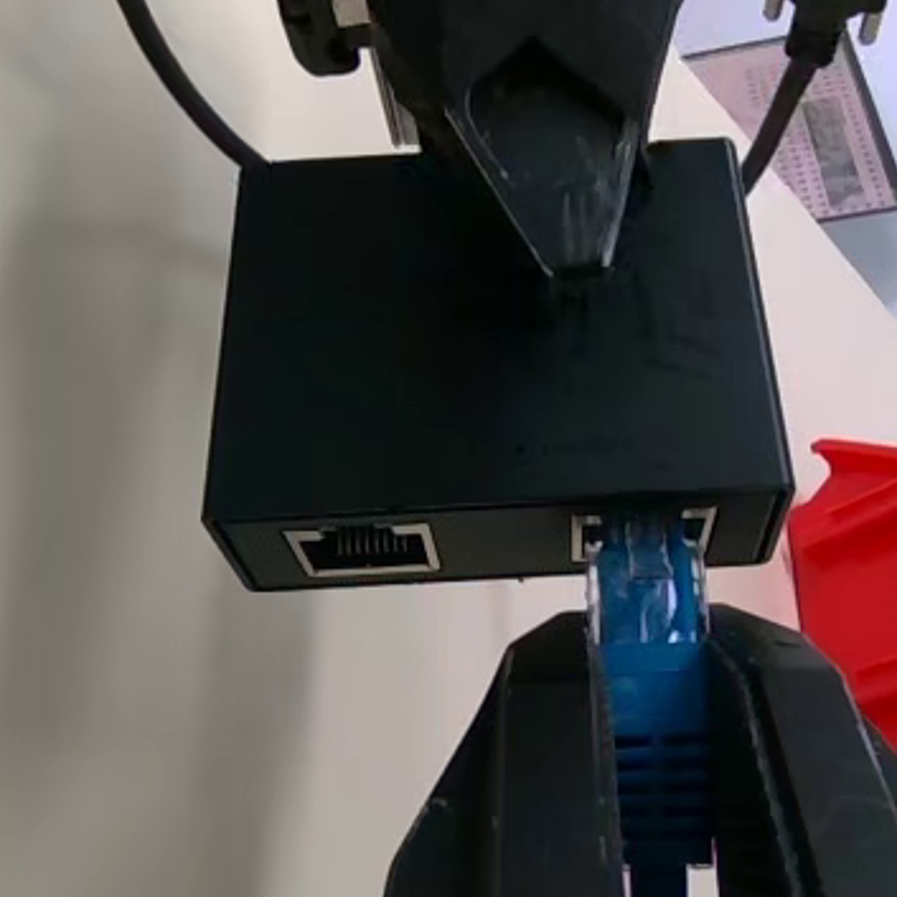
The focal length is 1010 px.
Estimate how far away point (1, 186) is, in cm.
22.1
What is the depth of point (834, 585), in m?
0.439
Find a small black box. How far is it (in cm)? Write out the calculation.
Pixel: (435, 410)
Opposite edges: (219, 379), (768, 349)
Size in the image = √((768 − 219)² + (379 − 349)²) = 550 px
True size ≈ 6.2 cm
Depth = focal length × true size ÷ size in the image = 1010 × 6.2 ÷ 550 = 11.4 cm
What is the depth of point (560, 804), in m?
0.066
